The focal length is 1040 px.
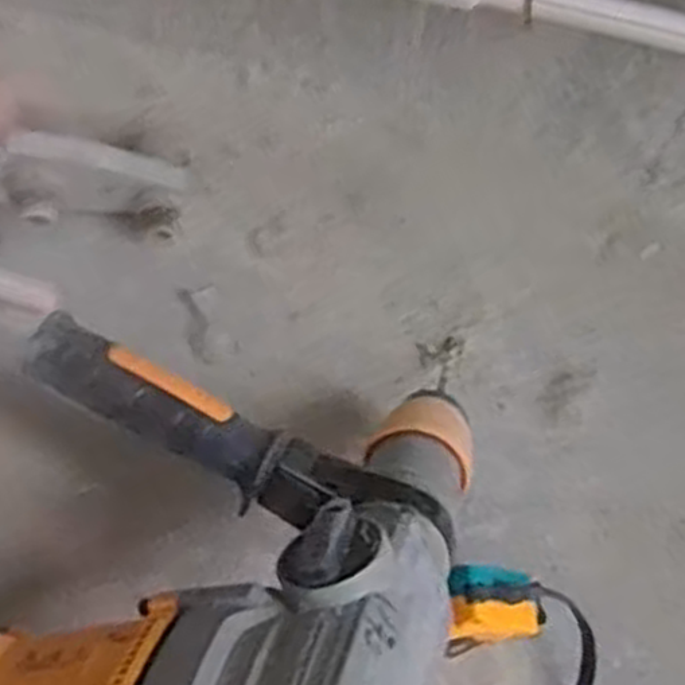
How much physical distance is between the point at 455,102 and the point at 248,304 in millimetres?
189

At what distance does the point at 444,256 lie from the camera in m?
0.707

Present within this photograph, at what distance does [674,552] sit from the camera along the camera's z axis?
0.650 metres

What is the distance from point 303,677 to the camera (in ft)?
1.313

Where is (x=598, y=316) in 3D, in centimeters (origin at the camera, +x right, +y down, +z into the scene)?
(17.0, -1.7, 70.7)

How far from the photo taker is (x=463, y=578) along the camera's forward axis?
21.74 inches

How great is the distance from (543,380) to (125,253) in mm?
288

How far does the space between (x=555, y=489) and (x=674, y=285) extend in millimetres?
172

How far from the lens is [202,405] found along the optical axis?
0.503 meters

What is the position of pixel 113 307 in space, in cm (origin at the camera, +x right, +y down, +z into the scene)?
(-15.0, -2.3, 67.3)

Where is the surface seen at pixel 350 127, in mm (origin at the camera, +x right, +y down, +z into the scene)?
(5, -147, 710)

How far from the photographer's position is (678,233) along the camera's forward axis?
72.2 centimetres

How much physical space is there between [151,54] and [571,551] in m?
0.425

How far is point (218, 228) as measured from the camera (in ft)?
2.280

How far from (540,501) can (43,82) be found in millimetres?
380

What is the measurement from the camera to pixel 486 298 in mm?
704

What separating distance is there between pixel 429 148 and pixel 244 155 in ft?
0.417

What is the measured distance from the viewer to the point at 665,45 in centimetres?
59.7
